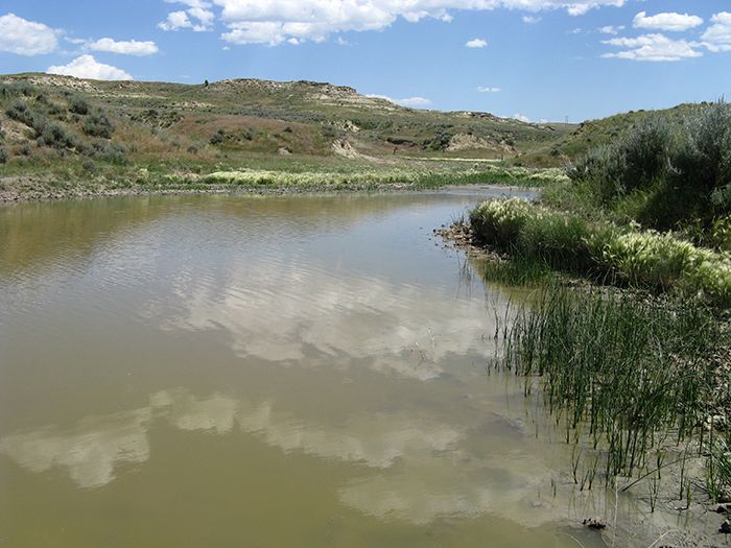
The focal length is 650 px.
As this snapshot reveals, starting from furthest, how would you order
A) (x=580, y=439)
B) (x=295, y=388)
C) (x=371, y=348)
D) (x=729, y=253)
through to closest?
(x=729, y=253) > (x=371, y=348) > (x=295, y=388) > (x=580, y=439)

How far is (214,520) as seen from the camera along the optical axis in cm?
446

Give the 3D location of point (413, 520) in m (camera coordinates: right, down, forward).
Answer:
(0.33, 1.73, 4.54)

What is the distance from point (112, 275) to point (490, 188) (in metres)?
31.4

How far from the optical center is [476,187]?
40.9 meters

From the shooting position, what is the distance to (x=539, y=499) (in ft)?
15.8

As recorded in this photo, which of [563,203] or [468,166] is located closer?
[563,203]

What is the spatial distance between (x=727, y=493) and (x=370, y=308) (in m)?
6.07

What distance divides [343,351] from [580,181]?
1411 cm

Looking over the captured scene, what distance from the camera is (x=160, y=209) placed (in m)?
24.0

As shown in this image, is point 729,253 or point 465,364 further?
point 729,253

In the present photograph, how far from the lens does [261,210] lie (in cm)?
2442

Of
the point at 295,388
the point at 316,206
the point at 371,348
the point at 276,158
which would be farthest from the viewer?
the point at 276,158

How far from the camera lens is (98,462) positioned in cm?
518

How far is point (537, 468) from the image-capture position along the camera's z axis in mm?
5293

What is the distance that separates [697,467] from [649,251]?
608cm

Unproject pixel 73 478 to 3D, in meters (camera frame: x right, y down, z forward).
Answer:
(-2.24, 1.57, 4.96)

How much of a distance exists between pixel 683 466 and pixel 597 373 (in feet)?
6.56

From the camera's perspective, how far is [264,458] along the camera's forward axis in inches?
210

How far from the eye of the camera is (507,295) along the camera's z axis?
1145 centimetres

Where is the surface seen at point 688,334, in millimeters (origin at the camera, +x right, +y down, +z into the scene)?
(3586, 672, 7164)

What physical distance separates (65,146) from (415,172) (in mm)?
24364

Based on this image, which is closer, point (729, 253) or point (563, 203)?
point (729, 253)
